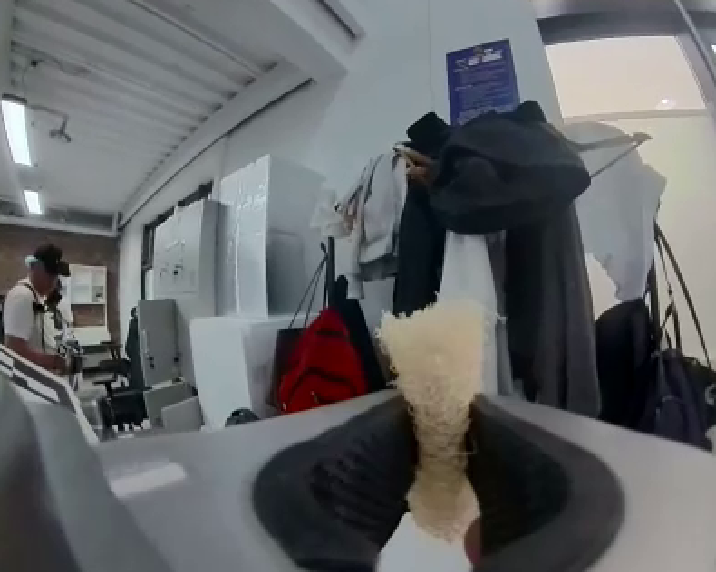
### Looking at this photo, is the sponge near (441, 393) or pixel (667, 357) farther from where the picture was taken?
Pixel (667, 357).

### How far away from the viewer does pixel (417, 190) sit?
66.9 cm.

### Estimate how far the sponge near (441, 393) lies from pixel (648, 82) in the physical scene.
189.1 cm.

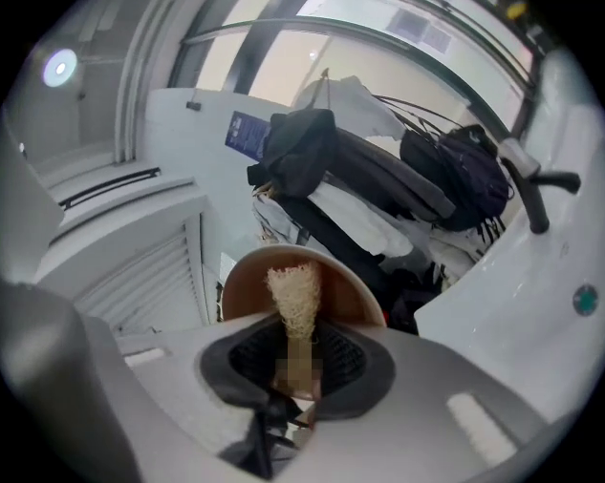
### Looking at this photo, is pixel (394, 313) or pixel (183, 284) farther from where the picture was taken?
Pixel (183, 284).

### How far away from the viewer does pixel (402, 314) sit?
64.4 cm.

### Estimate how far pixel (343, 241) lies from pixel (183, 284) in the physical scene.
308.5 cm.

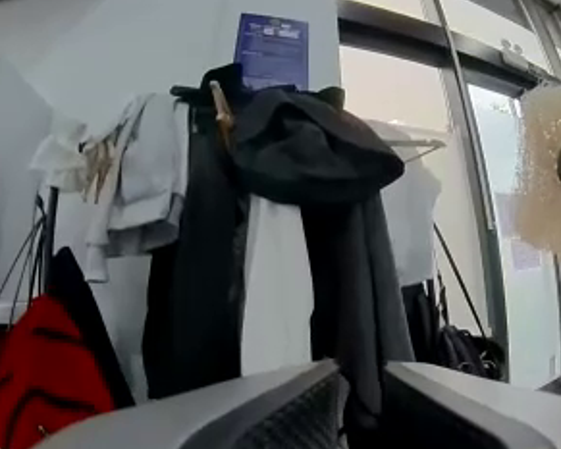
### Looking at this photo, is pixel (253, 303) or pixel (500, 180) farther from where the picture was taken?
Pixel (500, 180).

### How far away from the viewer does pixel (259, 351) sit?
48.3 cm.

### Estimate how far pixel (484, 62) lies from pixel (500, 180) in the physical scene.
98.0 cm.

